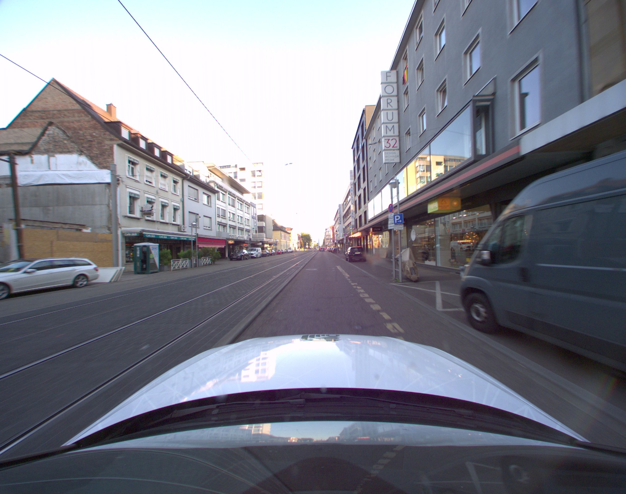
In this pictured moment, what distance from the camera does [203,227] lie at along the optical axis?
3280 centimetres

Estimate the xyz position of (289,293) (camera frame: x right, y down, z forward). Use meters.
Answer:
(-0.92, 1.59, 7.84)

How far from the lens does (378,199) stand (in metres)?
26.2

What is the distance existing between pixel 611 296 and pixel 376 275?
33.4 feet

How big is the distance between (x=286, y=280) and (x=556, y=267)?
8921mm

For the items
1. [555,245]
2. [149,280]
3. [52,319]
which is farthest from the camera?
[149,280]

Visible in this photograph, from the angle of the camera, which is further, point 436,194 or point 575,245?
point 436,194

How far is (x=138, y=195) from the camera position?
821 inches

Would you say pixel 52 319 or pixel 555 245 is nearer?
pixel 555 245

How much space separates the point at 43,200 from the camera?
60.6 feet

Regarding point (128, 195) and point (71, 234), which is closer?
point (71, 234)

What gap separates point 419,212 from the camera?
1525cm

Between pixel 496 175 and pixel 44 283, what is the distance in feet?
58.8

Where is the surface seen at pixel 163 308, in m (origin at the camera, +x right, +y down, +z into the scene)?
(-3.90, 1.59, 5.96)

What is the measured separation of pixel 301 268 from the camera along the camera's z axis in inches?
632

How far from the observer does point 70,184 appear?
18.5 m

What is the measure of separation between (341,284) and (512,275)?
21.7 ft

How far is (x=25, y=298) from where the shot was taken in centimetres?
888

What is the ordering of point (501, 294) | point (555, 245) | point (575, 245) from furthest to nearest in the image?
point (501, 294)
point (555, 245)
point (575, 245)

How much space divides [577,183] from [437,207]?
831 cm

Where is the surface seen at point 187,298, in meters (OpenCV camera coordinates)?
(-3.93, 1.59, 7.08)

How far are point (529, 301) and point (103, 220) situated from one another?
81.6 ft

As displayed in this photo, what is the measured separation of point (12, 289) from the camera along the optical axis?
29.3 ft
